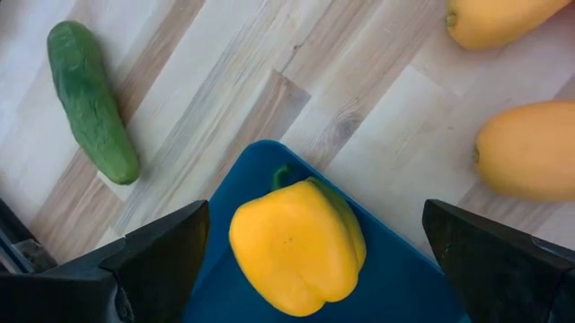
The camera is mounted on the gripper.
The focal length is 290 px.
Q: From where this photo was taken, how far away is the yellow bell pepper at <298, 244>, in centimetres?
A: Roughly 16.0 cm.
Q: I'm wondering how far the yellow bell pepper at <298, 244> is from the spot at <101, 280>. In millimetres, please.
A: Roughly 115 mm.
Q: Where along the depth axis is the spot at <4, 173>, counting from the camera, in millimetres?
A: Roughly 322 mm.
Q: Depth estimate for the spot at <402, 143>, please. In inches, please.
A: Roughly 8.4 in.
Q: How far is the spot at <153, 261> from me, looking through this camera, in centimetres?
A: Roughly 7.1 cm.
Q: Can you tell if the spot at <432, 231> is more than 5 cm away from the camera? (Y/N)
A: Y.
